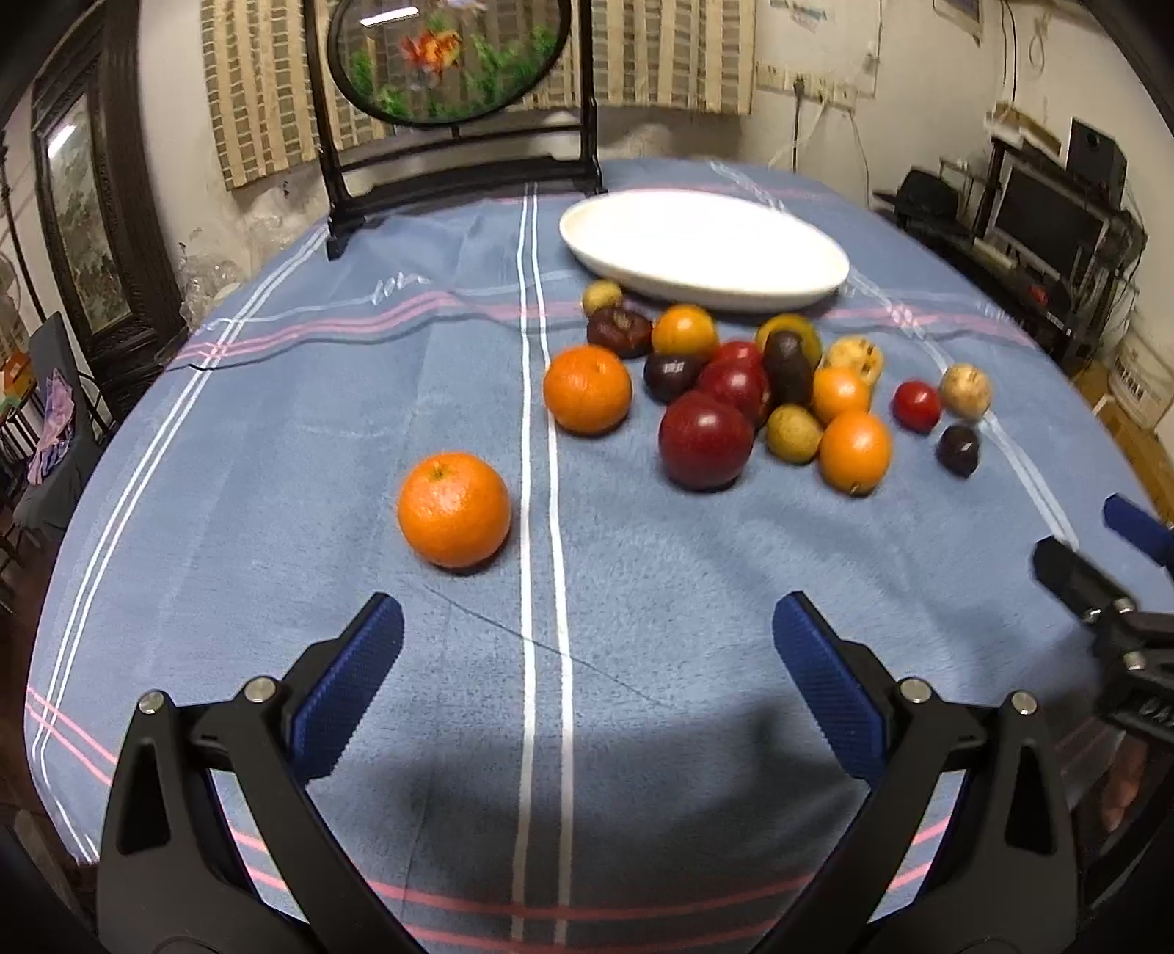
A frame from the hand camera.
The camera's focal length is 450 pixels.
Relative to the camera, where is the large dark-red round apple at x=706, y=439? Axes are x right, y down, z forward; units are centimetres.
4.9, -1.1, 17.9
